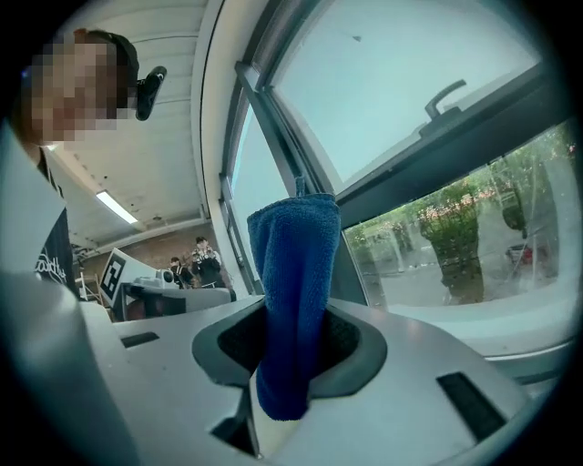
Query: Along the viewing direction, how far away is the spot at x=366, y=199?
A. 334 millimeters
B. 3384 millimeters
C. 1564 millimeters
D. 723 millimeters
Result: A
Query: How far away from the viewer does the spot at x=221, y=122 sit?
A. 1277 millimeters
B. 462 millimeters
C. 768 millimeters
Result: A
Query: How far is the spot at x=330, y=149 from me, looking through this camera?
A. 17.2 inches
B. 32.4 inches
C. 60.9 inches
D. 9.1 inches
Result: A
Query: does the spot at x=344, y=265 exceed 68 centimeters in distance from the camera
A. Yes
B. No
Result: B
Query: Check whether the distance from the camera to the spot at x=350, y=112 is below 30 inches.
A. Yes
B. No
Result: A
